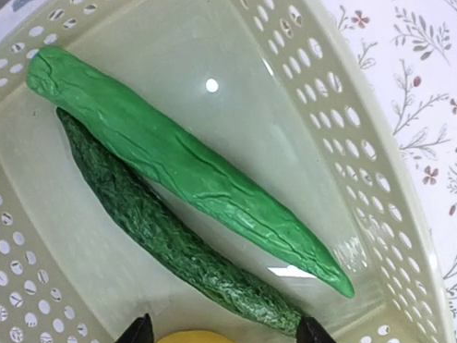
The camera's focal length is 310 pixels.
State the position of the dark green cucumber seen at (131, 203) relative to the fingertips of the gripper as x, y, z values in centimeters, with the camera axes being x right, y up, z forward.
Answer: (-5.0, 3.5, 6.9)
